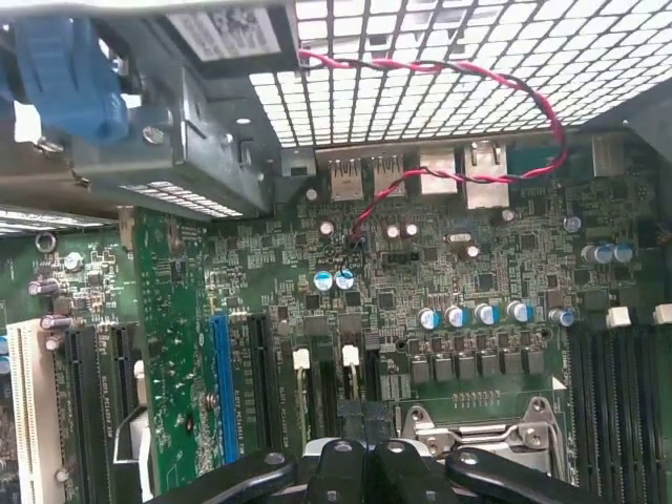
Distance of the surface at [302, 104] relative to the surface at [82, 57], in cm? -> 5.4 cm.
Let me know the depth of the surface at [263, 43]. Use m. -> 0.072 m.
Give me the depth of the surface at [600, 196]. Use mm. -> 189 mm.
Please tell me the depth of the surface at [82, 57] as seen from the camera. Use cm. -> 6.4 cm.
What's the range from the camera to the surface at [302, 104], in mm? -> 107 mm.
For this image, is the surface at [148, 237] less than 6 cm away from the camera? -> Nope.
